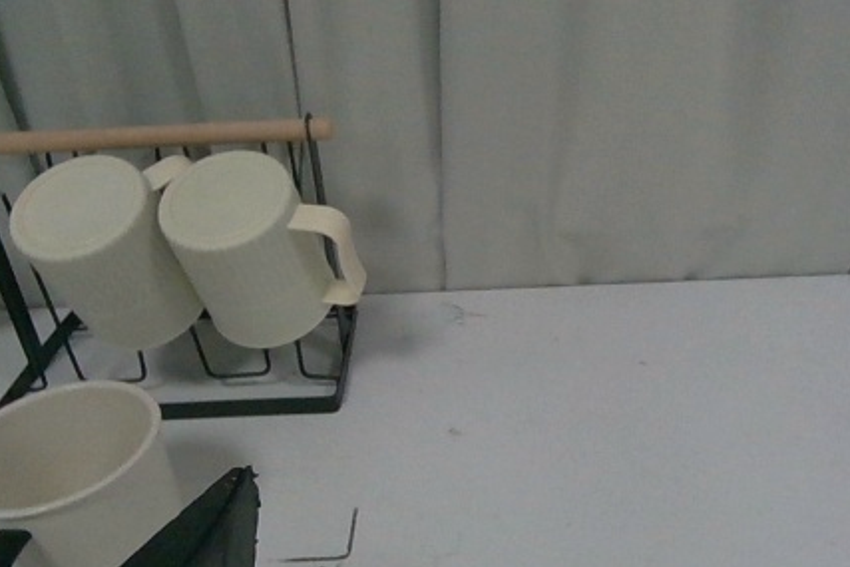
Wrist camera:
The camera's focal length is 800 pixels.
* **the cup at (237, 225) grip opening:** 84 millimetres
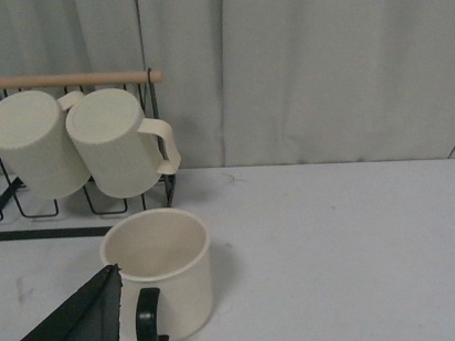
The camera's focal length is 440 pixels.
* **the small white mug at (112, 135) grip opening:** 86 millimetres
